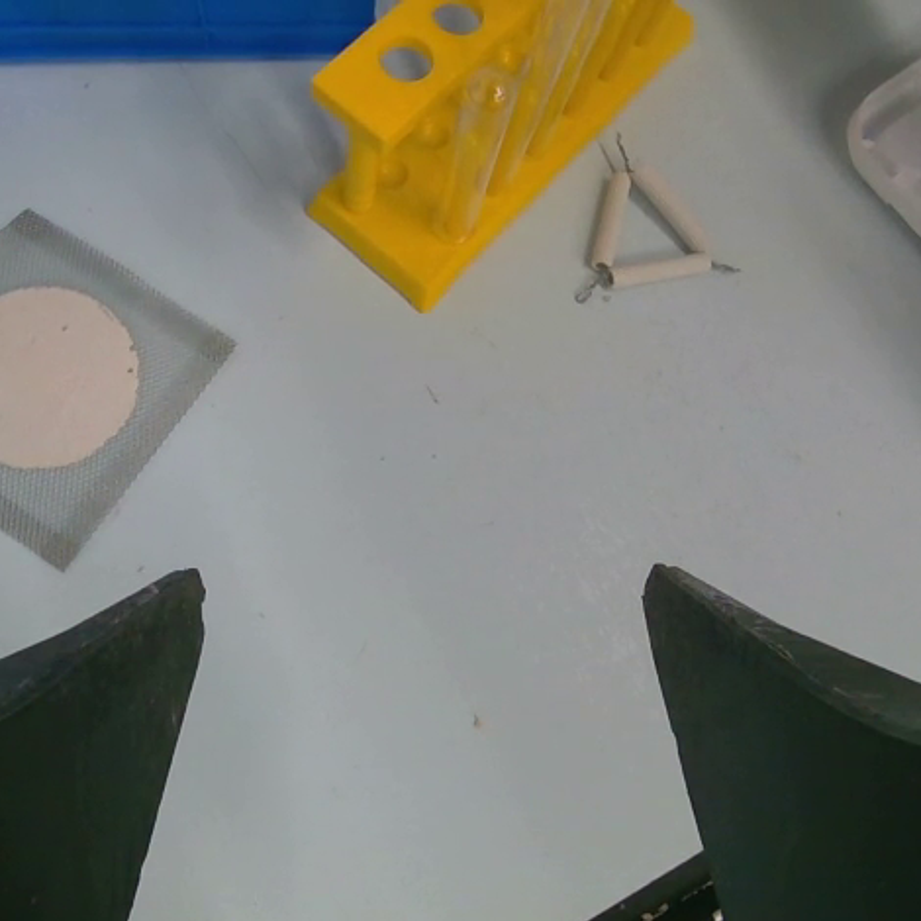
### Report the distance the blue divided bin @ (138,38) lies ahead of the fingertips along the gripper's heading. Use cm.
32.3 centimeters.

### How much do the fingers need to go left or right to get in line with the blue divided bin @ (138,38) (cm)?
Left by 14.1 centimeters.

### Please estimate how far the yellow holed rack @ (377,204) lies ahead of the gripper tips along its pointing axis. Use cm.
25.6 centimeters.

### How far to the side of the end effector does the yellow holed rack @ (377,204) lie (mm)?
Left by 23 millimeters.

